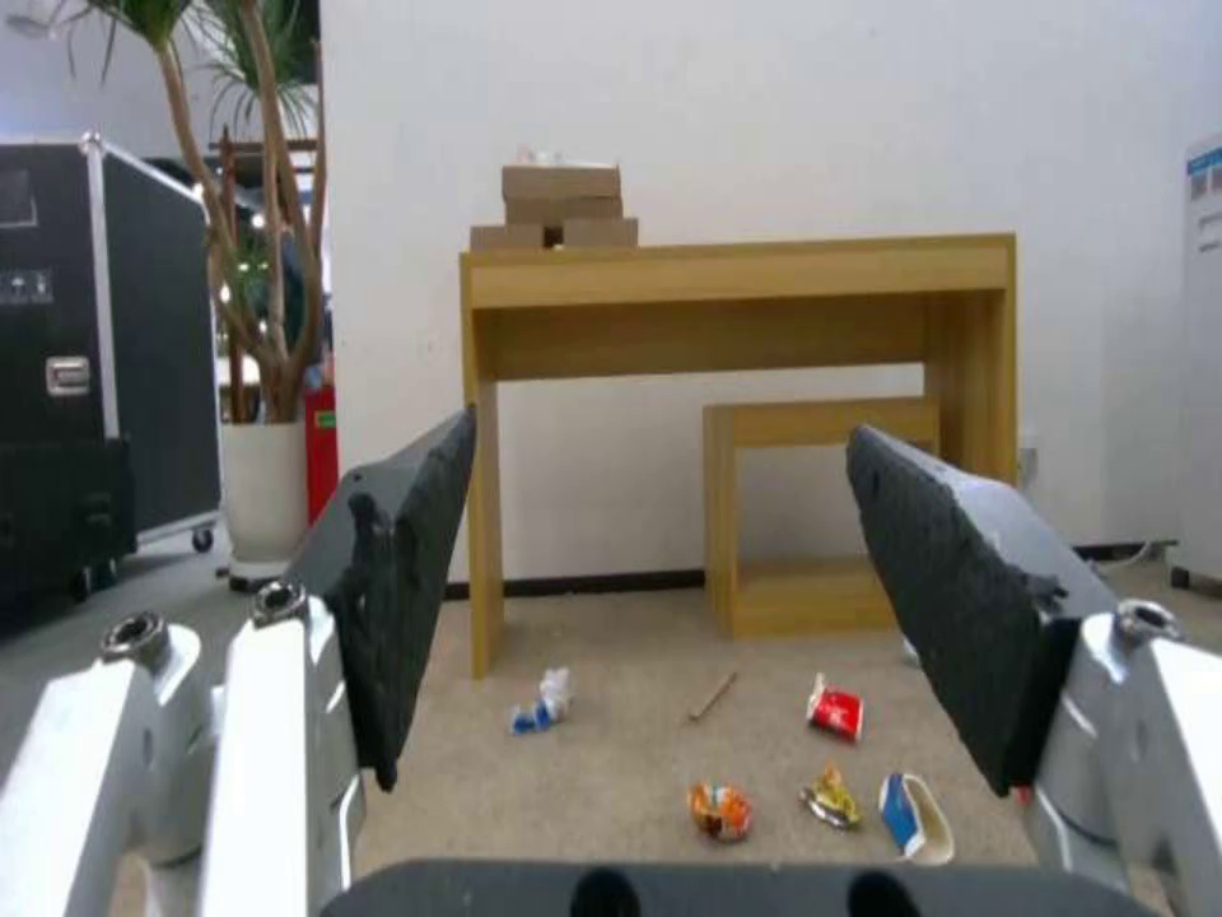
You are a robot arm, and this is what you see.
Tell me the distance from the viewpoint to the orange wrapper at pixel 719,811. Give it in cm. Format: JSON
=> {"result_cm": 89.7}
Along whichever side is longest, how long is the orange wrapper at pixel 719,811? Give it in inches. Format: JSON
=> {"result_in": 3.5}
